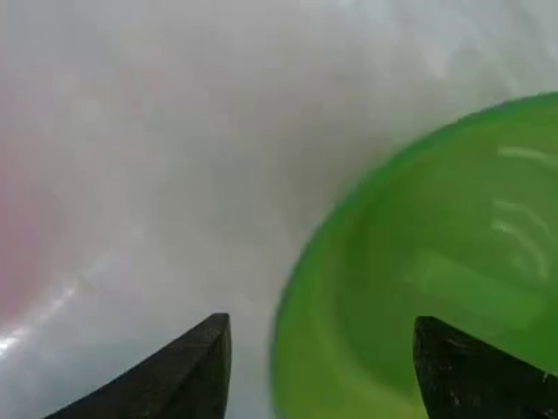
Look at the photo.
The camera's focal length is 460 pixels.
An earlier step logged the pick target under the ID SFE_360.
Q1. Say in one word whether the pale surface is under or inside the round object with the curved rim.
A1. Under

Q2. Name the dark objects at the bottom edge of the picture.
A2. Gripper fingers

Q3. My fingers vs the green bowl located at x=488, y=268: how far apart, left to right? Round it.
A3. Estimate: 0.06 m right.

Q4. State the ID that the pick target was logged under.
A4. The pick target was logged under the ID SFE_360.

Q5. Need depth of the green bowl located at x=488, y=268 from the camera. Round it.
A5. 0.15 m.

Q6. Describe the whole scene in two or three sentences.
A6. A blurry close-up shows part of a green, bowl-like object on the right, resting on a pale, shiny surface. Two black gripper fingers reach in from the bottom, and one overlaps the green object. A blurred pink patch is visible at the left edge.

